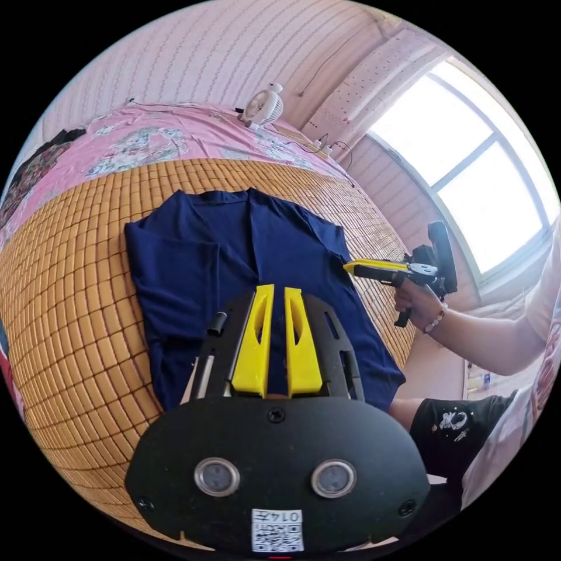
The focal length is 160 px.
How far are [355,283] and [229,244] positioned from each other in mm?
426

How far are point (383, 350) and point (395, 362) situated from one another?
0.111 meters

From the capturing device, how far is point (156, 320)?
0.238m

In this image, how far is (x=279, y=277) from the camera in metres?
0.405

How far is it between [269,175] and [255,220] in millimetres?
324

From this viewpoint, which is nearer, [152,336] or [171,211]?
[152,336]

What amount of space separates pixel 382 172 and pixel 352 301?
1.988m

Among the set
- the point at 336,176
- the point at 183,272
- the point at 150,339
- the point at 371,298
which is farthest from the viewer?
the point at 336,176

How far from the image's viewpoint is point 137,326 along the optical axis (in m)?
0.216

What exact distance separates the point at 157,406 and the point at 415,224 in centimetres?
238.3

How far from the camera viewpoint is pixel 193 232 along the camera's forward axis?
34.1 centimetres

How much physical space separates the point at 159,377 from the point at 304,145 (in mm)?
1677

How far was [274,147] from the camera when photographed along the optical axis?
0.806 m

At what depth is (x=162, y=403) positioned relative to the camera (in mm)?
184

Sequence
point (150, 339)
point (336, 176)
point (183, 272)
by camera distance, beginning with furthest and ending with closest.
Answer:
point (336, 176), point (183, 272), point (150, 339)

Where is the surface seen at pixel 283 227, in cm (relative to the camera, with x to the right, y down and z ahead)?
(0.5, -18.1, 48.9)

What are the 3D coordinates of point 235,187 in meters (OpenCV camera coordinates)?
(-0.154, -0.328, 0.477)

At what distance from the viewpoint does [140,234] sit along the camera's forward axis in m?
0.270

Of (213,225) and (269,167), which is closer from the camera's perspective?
(213,225)

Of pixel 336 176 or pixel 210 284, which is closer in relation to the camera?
pixel 210 284

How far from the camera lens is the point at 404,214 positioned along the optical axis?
1.532 m

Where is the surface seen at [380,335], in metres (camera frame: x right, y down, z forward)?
(0.347, 0.173, 0.506)

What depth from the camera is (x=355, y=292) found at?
0.516 meters
